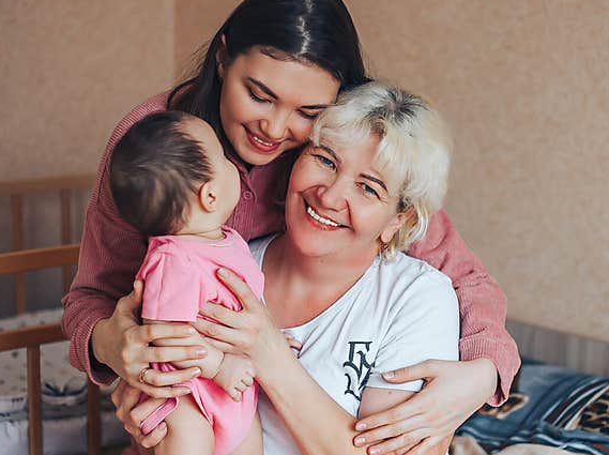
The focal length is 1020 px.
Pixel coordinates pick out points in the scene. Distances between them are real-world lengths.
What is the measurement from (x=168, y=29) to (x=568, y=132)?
1.81m

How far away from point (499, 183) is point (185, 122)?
142 cm

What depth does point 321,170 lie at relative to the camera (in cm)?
163

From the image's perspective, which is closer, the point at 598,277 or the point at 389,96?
the point at 389,96

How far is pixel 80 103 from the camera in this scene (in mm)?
3608

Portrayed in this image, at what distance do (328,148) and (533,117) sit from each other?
1126 mm

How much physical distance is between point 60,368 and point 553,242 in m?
1.31

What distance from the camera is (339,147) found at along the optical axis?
1618mm

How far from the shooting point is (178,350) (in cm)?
146

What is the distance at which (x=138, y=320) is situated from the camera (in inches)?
61.9

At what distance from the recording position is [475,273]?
1862mm

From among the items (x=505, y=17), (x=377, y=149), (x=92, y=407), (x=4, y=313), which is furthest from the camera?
(x=4, y=313)

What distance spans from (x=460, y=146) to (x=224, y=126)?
120 centimetres

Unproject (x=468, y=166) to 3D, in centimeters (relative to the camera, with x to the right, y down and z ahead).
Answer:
(45, -17, 279)

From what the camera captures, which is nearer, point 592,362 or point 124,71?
point 592,362

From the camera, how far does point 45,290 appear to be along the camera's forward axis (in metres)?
3.56

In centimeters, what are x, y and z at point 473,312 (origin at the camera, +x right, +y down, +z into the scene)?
(30, 15, 177)

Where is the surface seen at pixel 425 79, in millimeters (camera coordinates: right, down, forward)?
(341, -415, 2872)

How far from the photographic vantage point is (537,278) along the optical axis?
266cm

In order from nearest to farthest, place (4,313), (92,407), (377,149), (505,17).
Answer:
(377,149) → (92,407) → (505,17) → (4,313)

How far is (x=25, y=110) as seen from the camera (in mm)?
3470

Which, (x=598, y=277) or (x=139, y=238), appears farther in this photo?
(x=598, y=277)

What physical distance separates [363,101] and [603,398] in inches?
40.4
